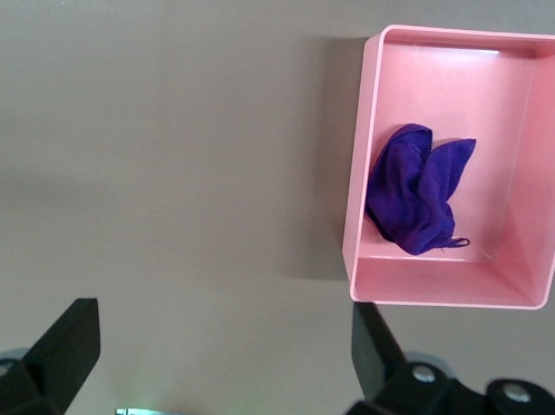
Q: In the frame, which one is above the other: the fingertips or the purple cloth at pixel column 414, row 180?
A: The purple cloth at pixel column 414, row 180.
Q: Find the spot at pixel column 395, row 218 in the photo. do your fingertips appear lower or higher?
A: Lower.
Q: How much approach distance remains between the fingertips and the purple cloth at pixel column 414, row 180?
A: 37.2 cm.
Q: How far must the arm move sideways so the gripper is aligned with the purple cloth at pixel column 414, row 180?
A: 20.8 cm to the right.
